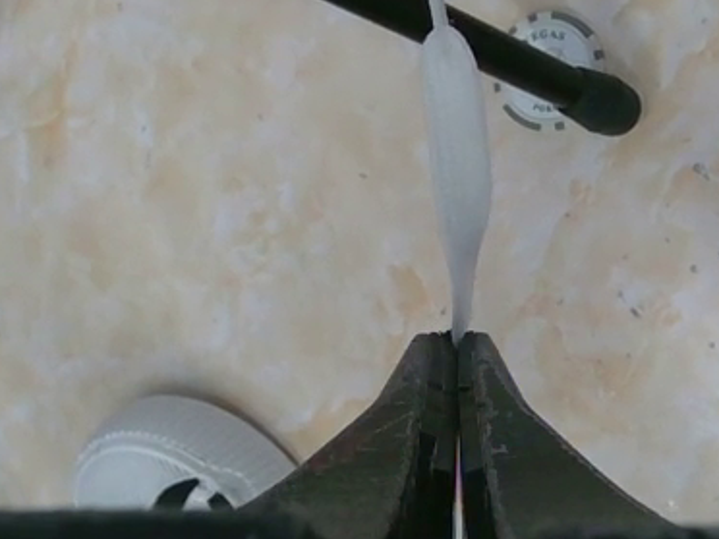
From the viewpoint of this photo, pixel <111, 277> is 41.1 centimetres away.
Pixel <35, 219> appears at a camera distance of 43.4 centimetres.
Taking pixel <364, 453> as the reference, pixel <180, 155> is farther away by 28.4 centimetres.
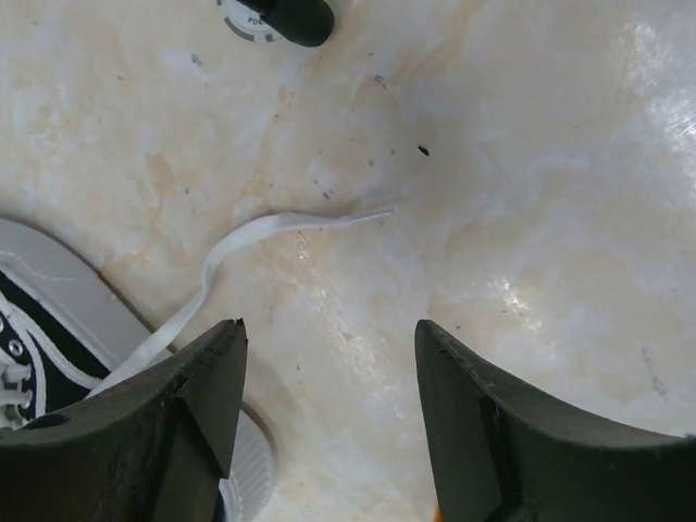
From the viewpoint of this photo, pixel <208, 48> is 20.2 centimetres away.
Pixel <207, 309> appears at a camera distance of 25.0 centimetres.
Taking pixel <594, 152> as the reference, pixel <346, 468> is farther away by 8.5 centimetres.
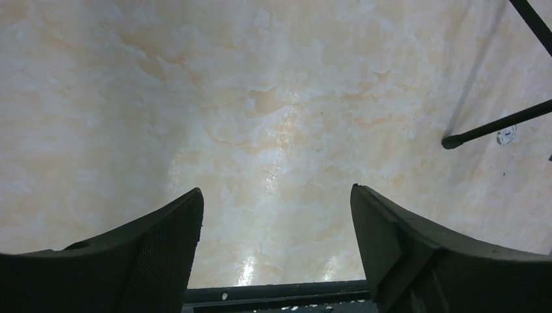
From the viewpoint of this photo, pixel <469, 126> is 42.2 centimetres away.
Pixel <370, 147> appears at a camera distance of 37.0 centimetres.
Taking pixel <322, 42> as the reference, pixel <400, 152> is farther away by 9.1 centimetres.
